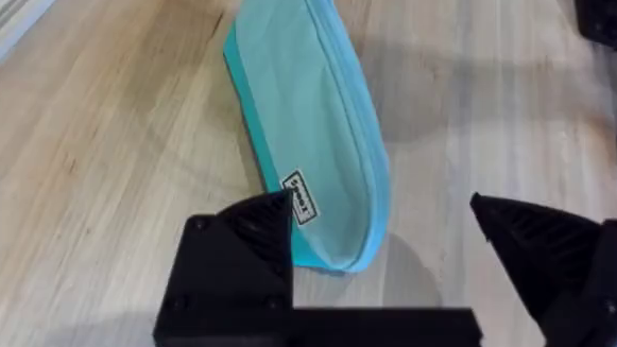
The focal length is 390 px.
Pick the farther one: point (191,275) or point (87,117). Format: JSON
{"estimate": "point (87,117)"}
